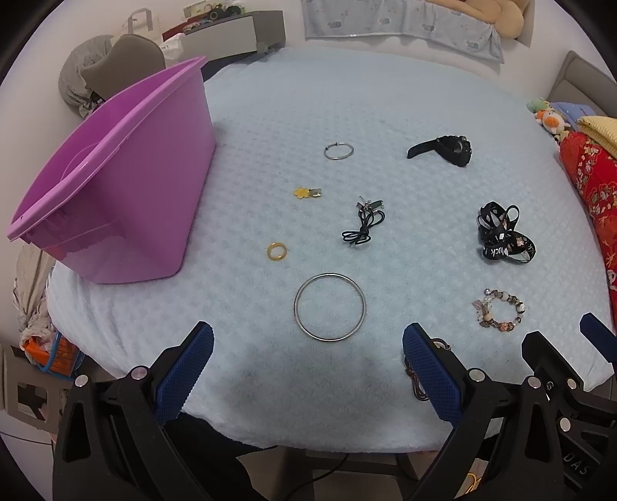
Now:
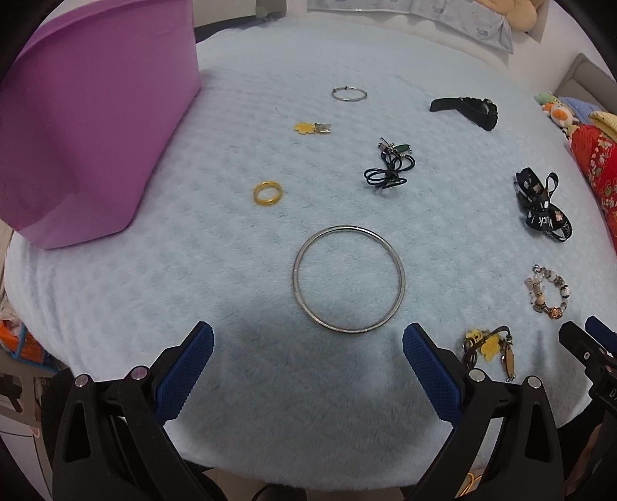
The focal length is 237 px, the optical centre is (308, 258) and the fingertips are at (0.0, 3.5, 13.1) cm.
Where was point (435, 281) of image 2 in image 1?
[388, 308]
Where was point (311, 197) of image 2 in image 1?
[305, 253]
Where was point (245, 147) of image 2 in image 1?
[258, 212]
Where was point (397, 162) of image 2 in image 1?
[370, 218]
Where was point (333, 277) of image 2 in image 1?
[319, 307]
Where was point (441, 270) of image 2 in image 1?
[394, 300]
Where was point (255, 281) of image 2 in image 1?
[271, 311]
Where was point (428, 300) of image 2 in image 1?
[382, 321]
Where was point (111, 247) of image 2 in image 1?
[165, 287]
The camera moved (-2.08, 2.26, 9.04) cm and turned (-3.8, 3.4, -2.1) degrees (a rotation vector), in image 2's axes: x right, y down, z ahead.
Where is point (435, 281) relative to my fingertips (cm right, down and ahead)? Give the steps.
Match in image 1: (388, 308)
Lens distortion: too large to triangulate
Depth ≈ 14.4 cm
Right of the camera ≈ 8.6 cm
Down from the camera ≈ 1.6 cm
Offset = (right, down, depth) - fingertips = (8.6, 1.6, 14.4) - (0.0, 3.5, 13.1) = (8.6, -1.9, 1.3) cm
Is that point where the fingertips would close? no
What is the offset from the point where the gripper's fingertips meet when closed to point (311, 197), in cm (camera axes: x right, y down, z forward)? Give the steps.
Match in image 1: (305, 253)
Lens distortion: small
Without the rotation = (305, 253) rotated by (3.8, -3.4, 2.1) degrees = (291, 237)
Parallax in y = 237 - 197 = 40 px
Pixels from centre = 237 - 258 = -21 px
Depth = (focal length · move down - pixels from centre · move ahead) / parallax = (237 · 2.26 - (-21) · 9.04) / 40 = (535.62 - (-189.84)) / 40 = 725.46 / 40 = 18.1 cm
Right of the camera = (x - centre x) · depth / focal length = (311 - 308) · 18.1 / 237 = 0.2 cm
Down from the camera = (y - centre y) · depth / focal length = (197 - 258) · 18.1 / 237 = -4.7 cm
Offset = (right, down, depth) - fingertips = (0.2, -4.7, 18.1) - (0.0, 3.5, 13.1) = (0.2, -8.2, 5.0) cm
Is that point where the fingertips would close? no
